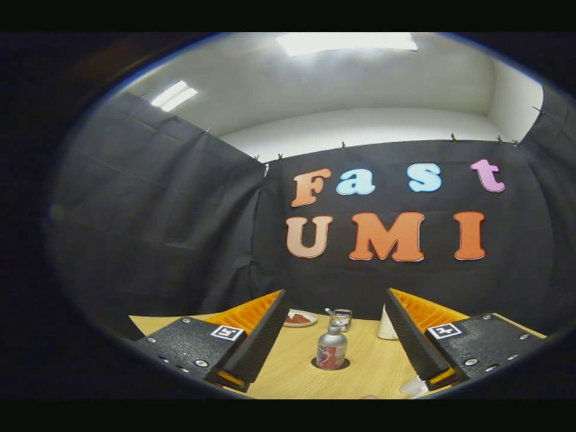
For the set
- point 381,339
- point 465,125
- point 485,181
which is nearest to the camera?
point 381,339

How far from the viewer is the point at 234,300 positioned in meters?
0.978

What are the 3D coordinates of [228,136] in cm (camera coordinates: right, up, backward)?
(-79.8, 126.1, -217.0)

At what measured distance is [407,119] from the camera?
107.5cm

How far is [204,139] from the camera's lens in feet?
3.371

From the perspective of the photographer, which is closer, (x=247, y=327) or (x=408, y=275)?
(x=247, y=327)

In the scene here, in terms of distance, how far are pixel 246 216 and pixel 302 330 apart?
0.860 metres

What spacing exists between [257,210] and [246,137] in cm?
126.4

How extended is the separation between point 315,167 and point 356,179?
0.971 ft

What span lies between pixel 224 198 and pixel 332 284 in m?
0.796

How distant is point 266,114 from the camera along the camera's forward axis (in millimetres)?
1713

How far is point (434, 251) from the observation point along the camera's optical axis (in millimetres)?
573

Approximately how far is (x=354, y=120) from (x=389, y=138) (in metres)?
0.435

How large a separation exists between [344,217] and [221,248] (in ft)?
2.169

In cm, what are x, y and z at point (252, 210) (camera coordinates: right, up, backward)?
(-21.4, 4.6, -121.9)

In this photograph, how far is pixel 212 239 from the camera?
99.8 centimetres

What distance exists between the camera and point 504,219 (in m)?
0.432

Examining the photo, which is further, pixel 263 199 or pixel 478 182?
pixel 263 199

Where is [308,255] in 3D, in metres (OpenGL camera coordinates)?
(0.084, -0.226, -0.887)

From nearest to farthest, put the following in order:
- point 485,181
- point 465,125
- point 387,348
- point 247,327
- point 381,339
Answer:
point 247,327 < point 387,348 < point 381,339 < point 485,181 < point 465,125

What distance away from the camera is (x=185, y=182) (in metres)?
0.929

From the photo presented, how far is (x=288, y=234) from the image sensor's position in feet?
3.280

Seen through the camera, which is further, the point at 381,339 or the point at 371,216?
the point at 371,216
